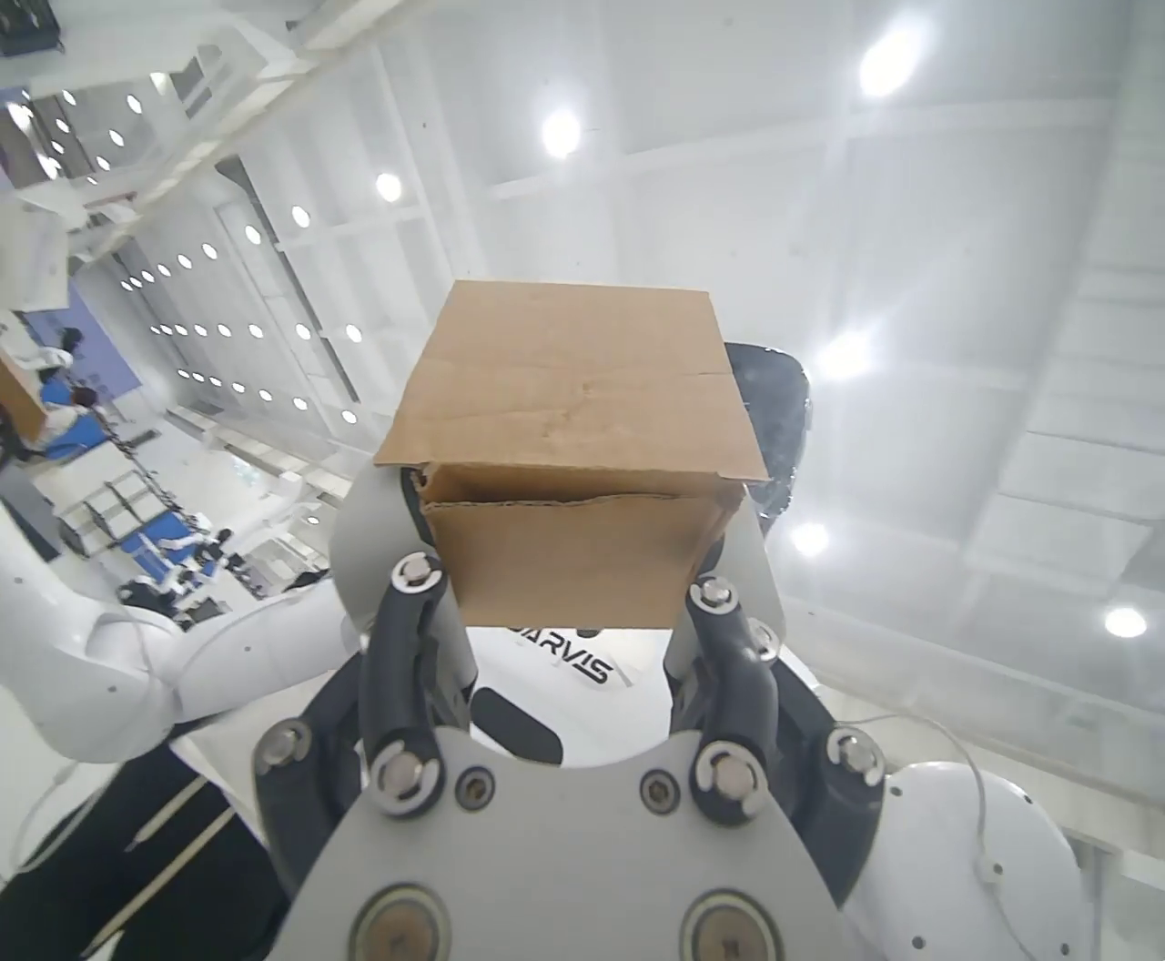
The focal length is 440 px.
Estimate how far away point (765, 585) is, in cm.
9.6
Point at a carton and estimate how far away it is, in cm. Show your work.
Pixel: (567, 483)
Endpoints: (379, 451), (764, 462)
Span in the image = sqrt((764 - 379)^2 + (462 - 451)^2) = 385 px
Actual span ≈ 8.5 cm
Distance from the camera = focal length * actual span / span in the image = 440 * 8.5 / 385 = 9.7 cm
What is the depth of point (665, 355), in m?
0.11
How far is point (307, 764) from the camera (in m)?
0.07
